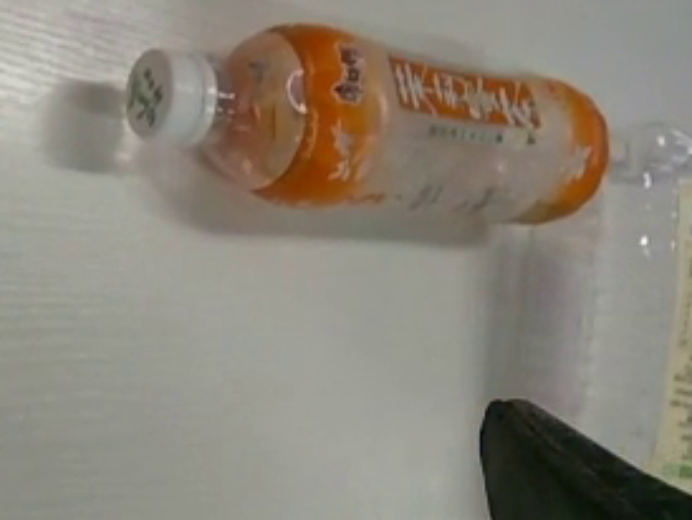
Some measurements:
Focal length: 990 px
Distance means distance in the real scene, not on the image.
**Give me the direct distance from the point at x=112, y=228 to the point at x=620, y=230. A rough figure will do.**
Around 24 cm, point to point.

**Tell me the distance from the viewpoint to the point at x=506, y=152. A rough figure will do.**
40 cm from the camera.

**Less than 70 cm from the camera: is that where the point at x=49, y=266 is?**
yes

